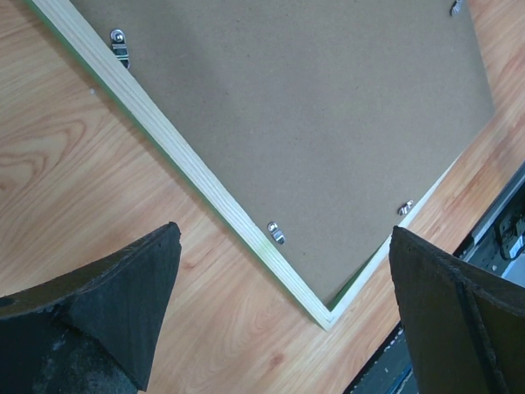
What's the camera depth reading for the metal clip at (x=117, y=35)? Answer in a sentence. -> The camera sees the metal clip at (x=117, y=35) at a depth of 22.3 cm.
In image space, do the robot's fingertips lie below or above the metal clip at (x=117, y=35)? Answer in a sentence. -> The robot's fingertips appear below the metal clip at (x=117, y=35) in the image.
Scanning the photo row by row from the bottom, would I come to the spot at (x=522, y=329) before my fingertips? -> Yes.
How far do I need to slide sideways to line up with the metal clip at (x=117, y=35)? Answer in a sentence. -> The left/right gap between the gripper fingers and the metal clip at (x=117, y=35) measures 10.0 cm left.
